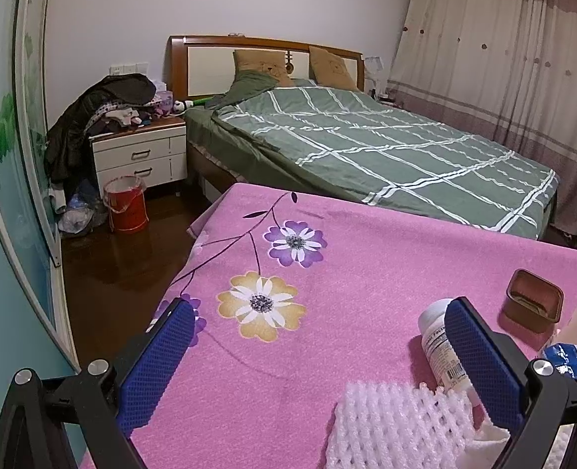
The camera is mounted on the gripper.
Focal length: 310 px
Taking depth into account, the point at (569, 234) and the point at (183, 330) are 10.6 ft apart.
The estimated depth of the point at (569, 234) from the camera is 6.4 ft.
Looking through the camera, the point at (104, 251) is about 4.6 ft away.
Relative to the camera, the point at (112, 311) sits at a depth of 3.7 ft.
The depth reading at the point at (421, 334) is 0.7 ft.
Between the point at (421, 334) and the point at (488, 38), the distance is 10.9 ft.
